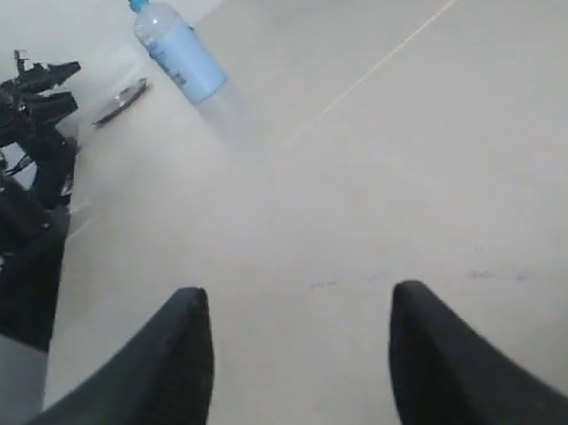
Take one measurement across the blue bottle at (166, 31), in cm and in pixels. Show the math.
Physical size: about 8.5 cm
Edges: (146, 49), (181, 19)
Size in the image = sqrt((181 - 146)^2 + (49 - 19)^2) = 46 px
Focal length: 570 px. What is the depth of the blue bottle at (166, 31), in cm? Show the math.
Distance = focal length * physical size / size in the image = 570 * 8.5 / 46 = 105.3 cm
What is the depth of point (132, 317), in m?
0.576
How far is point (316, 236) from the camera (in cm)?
48.8
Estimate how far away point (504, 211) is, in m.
0.375
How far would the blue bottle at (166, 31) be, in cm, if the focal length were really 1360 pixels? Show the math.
Distance = focal length * physical size / size in the image = 1360 * 8.5 / 46 = 251.3 cm
